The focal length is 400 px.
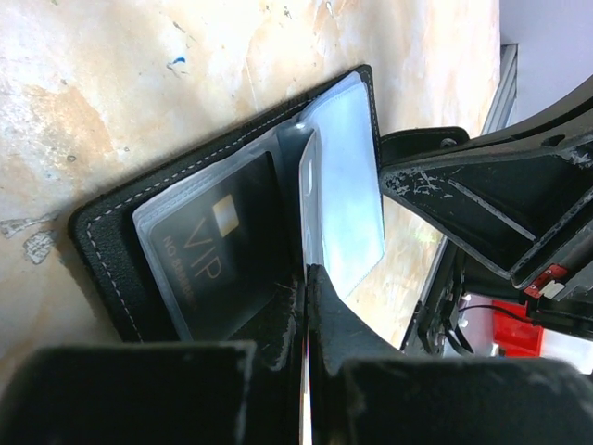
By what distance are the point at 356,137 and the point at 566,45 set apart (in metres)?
0.47

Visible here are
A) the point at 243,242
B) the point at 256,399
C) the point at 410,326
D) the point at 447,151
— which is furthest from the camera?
the point at 410,326

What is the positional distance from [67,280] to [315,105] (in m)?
0.11

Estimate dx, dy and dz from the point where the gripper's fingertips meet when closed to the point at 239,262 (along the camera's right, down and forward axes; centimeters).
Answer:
(-2.3, -0.6, -1.3)

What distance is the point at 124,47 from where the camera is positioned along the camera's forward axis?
0.320ft

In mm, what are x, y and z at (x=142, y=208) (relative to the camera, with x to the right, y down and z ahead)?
(-38, -4, 100)

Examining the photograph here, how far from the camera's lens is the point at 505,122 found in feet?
1.72

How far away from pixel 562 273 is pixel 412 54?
0.15 meters

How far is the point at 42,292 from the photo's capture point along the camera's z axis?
3.58 inches

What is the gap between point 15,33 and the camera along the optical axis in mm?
79

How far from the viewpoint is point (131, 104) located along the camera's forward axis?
0.332 ft

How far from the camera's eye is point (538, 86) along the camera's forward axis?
0.55 metres

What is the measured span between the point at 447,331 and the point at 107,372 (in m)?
0.40

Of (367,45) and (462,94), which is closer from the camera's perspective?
(367,45)

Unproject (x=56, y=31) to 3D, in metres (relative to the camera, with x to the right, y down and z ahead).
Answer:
(-0.051, -0.040, 0.085)

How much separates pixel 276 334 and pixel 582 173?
0.15 metres

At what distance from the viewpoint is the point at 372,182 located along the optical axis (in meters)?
0.20

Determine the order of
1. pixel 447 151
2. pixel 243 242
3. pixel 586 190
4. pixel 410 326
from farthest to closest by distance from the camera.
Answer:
1. pixel 410 326
2. pixel 447 151
3. pixel 586 190
4. pixel 243 242

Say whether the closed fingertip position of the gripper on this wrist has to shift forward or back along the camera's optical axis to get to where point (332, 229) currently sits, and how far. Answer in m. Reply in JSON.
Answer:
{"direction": "forward", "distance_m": 0.034}

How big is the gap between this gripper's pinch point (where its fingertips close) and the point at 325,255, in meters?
0.04

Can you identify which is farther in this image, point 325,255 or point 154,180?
point 325,255

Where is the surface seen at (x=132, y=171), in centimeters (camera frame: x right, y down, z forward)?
(-4.3, -1.3, 10.4)

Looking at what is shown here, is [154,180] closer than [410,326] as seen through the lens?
Yes

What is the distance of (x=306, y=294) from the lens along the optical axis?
0.11 meters

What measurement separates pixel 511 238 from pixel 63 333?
18.4 cm

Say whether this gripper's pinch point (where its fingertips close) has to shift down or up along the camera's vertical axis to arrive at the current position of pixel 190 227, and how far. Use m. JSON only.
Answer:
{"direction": "up", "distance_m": 0.018}

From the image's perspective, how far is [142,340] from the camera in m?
0.11
